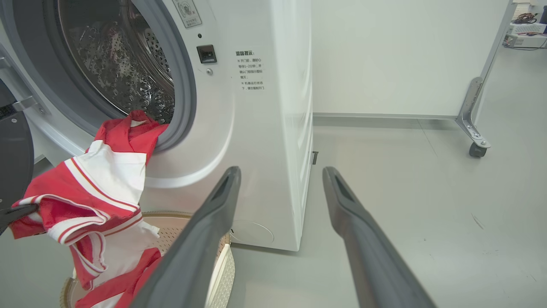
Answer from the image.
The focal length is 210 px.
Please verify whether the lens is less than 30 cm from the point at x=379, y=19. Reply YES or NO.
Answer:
NO.
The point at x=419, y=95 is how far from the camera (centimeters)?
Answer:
78.1
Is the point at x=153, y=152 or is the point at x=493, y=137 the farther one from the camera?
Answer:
point at x=493, y=137
